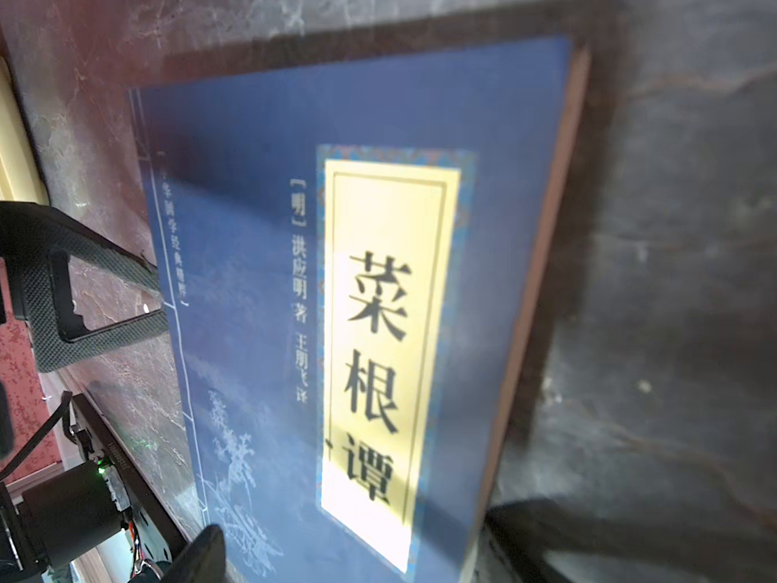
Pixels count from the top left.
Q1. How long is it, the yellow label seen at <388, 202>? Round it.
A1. 9 centimeters

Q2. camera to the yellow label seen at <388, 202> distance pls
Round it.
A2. 7 centimeters

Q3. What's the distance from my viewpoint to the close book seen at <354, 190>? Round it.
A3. 8 centimeters

